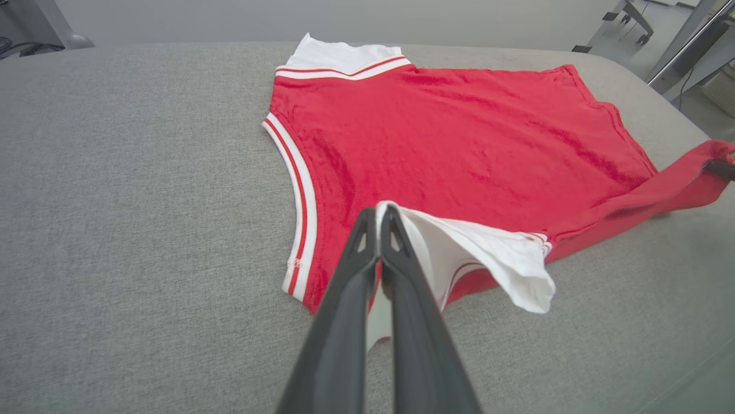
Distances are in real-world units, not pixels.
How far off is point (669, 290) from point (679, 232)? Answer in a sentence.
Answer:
It's about 0.088 meters.
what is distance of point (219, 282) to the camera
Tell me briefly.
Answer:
Roughly 0.185 meters from the viewpoint.
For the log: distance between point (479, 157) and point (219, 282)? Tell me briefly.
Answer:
~0.253 meters
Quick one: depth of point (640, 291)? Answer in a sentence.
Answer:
I'd say 0.246 meters.
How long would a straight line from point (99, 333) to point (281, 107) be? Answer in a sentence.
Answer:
It's about 0.218 meters.
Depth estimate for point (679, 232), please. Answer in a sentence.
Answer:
The camera is 0.296 meters from point (679, 232).
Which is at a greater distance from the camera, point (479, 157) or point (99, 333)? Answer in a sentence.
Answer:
My answer is point (479, 157).
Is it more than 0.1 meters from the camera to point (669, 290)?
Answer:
Yes.
